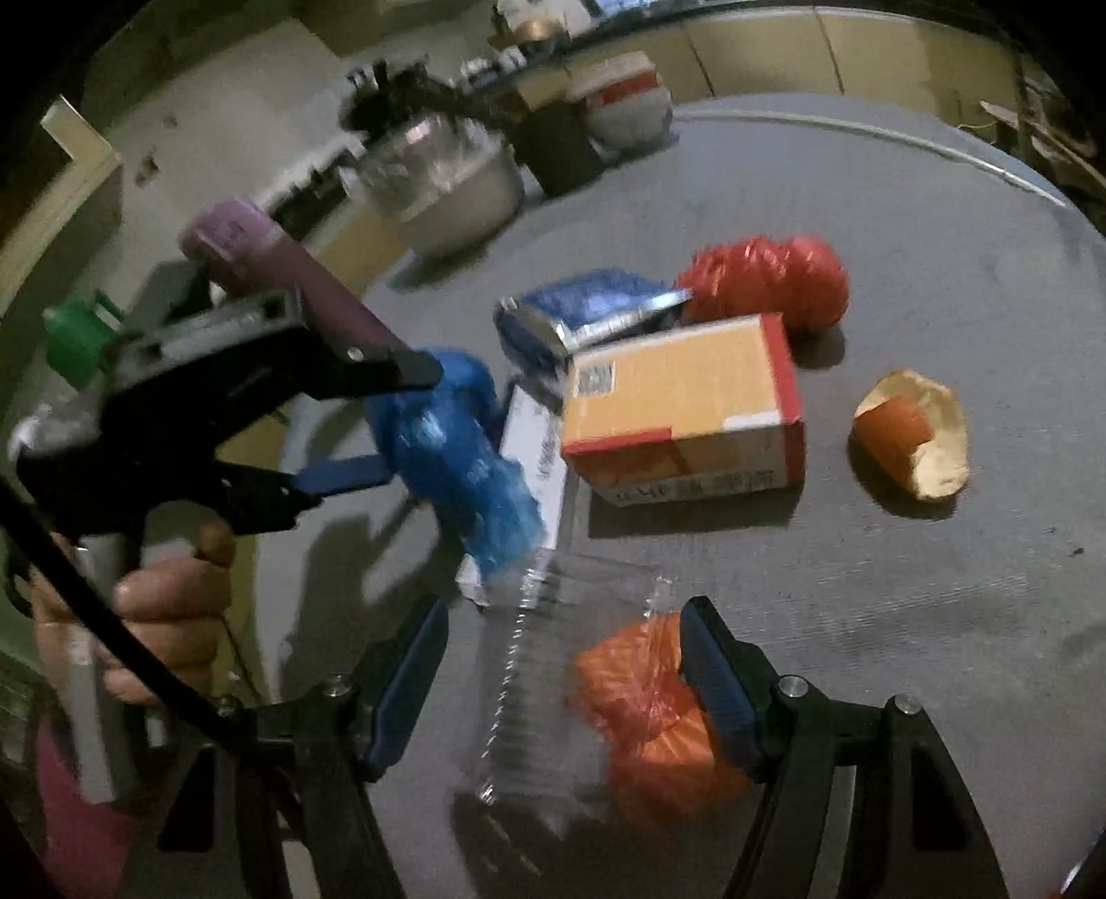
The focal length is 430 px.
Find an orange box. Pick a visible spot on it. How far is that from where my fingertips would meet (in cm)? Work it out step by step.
Where the fingertips would meet: at (563, 604), depth ~ 12.9 cm
Orange box: at (689, 413), depth ~ 12.2 cm
Forward = object depth - fingertip depth = 12.2 - 12.9 = -0.7 cm
Right of the fingertips ~ 3.8 cm
Down from the fingertips ~ -5.9 cm
Distance = sqrt(forward**2 + right**2 + down**2) = sqrt((-0.7)**2 + 3.8**2 + (-5.9)**2) = 7.1 cm
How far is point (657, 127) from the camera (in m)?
0.311
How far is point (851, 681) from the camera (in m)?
0.099
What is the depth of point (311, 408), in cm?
40.8
